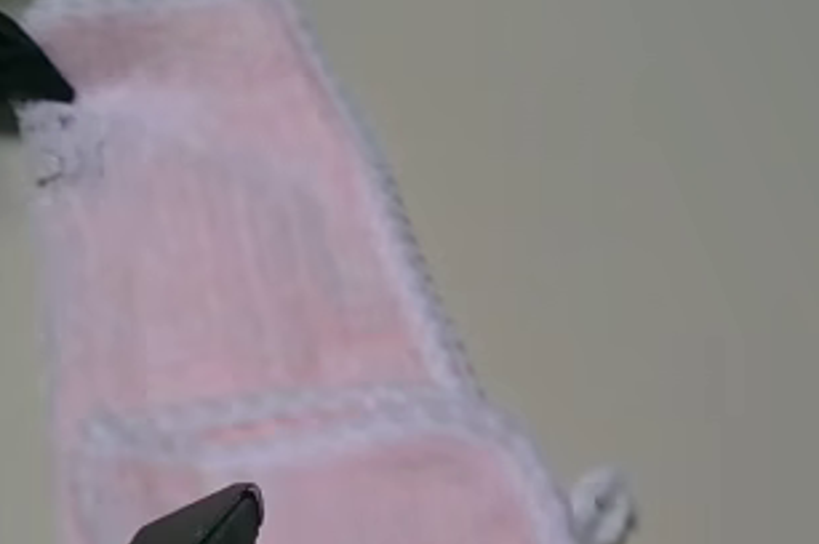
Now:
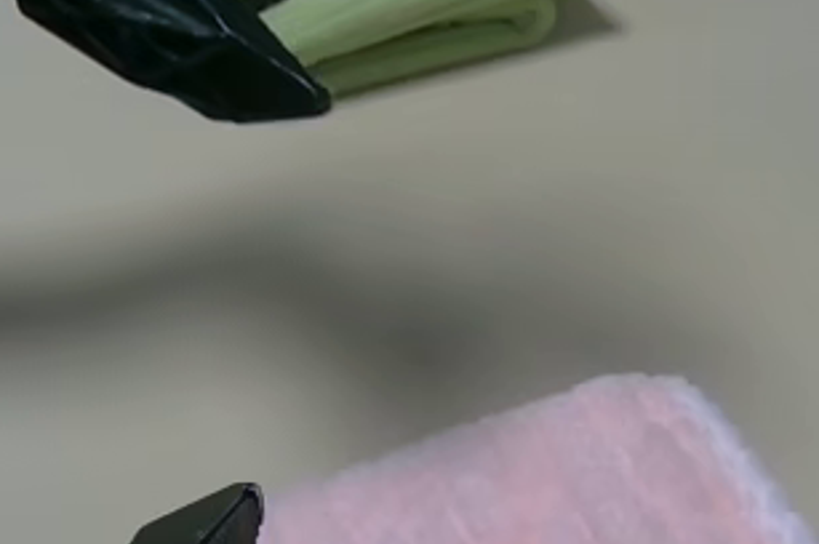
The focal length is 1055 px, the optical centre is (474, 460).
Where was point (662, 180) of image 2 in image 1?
[419, 25]
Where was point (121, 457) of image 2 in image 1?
out of view
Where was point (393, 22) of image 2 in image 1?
out of view
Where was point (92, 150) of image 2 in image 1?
out of view
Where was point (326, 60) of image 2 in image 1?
out of view
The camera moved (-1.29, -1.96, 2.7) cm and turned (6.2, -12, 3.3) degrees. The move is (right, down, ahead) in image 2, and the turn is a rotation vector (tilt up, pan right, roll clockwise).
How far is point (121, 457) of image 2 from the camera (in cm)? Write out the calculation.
Same point in image 1: out of view, so can't triangulate
Estimated depth ≈ 33.2 cm
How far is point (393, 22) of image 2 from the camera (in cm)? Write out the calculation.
Same point in image 1: out of view, so can't triangulate
Estimated depth ≈ 41.9 cm
